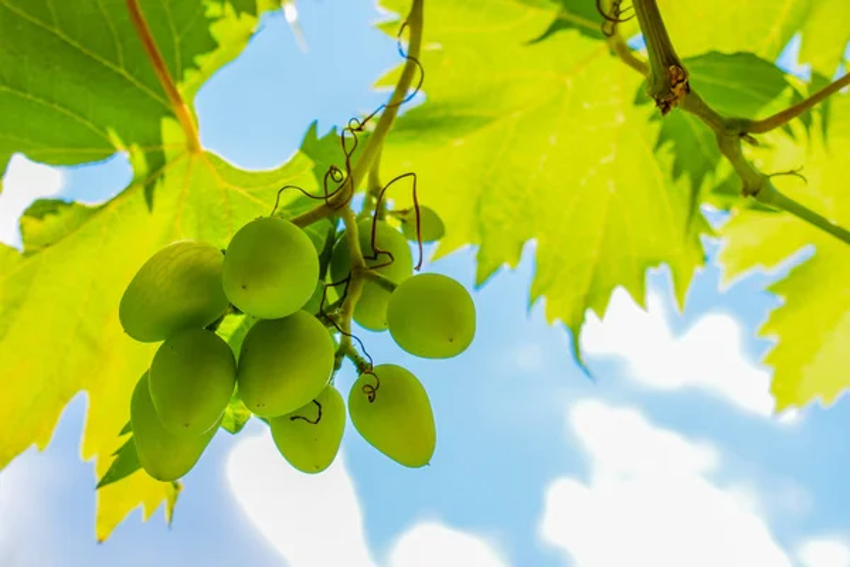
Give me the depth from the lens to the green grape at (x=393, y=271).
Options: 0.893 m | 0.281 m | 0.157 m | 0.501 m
0.281 m
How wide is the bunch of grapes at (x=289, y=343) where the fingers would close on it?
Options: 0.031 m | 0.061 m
0.061 m
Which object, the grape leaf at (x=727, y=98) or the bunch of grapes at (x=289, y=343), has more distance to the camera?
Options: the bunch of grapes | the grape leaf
the grape leaf
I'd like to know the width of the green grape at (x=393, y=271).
0.017 m
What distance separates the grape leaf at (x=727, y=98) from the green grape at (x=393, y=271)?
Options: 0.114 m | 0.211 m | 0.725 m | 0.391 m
0.114 m
